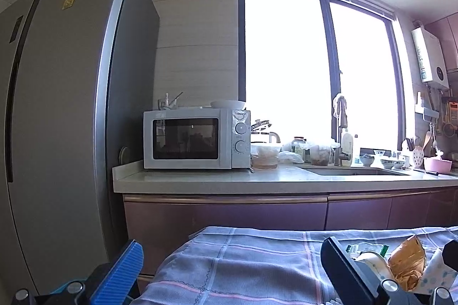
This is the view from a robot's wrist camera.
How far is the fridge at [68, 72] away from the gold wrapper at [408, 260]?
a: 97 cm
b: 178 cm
a
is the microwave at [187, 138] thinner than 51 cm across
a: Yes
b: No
a
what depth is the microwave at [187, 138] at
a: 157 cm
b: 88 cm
b
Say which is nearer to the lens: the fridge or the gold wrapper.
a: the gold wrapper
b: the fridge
a
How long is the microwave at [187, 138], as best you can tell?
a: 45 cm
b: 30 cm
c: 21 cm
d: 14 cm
a
